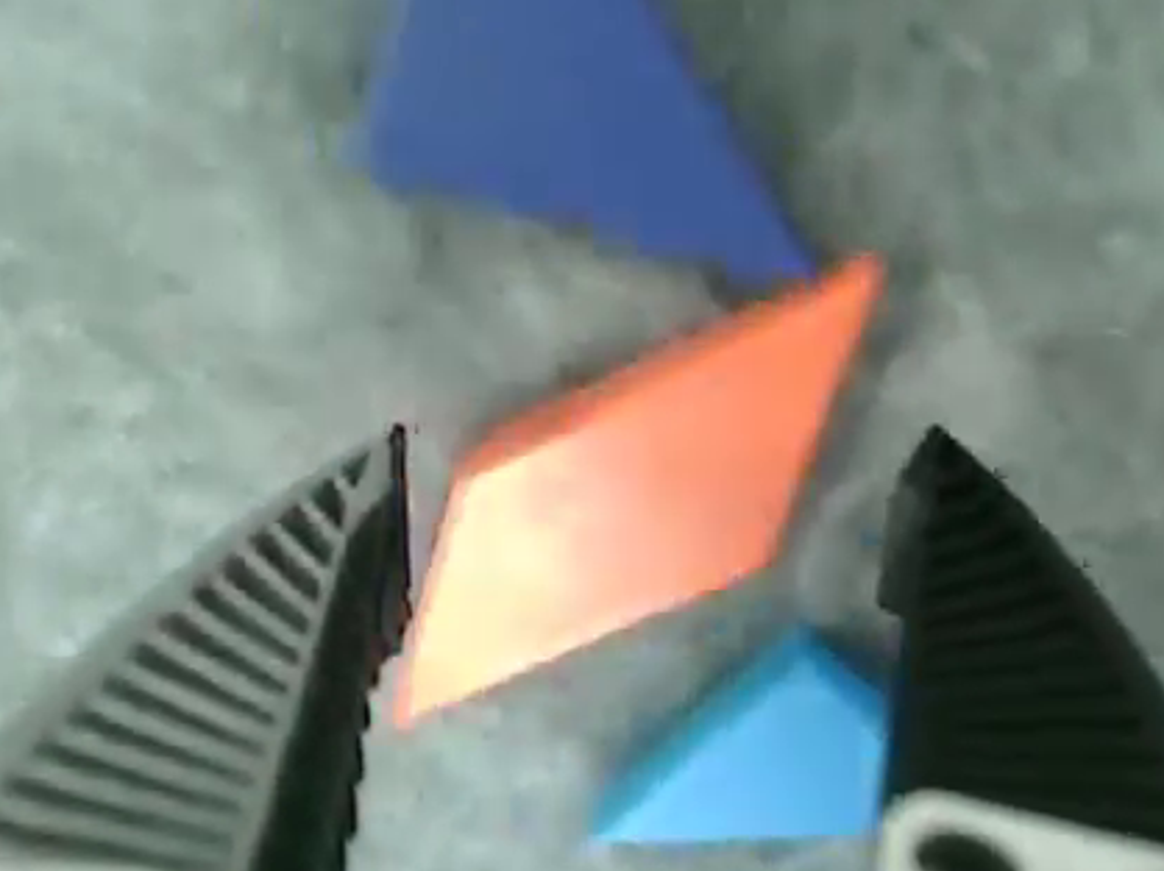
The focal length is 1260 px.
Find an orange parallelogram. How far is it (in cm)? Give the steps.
Location: (633, 485)
Opposite edges: (588, 385), (688, 602)
Span in pixels = √((688 - 588)² + (602 - 385)²) = 239 px
Real span ≈ 2.6 cm
Depth = focal length · real span / span in pixels = 1260 · 2.6 / 239 = 13.7 cm
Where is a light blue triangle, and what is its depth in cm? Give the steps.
Location: (758, 763)
Opposite edges: (736, 670), (741, 843)
Span in pixels = √((741 - 736)² + (843 - 670)²) = 173 px
Real span ≈ 2.1 cm
Depth = focal length · real span / span in pixels = 1260 · 2.1 / 173 = 15.3 cm
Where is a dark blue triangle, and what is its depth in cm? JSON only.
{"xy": [533, 51], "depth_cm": 12.1}
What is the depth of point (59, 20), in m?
0.130
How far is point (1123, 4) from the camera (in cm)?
12.7
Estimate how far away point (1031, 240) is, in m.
0.135
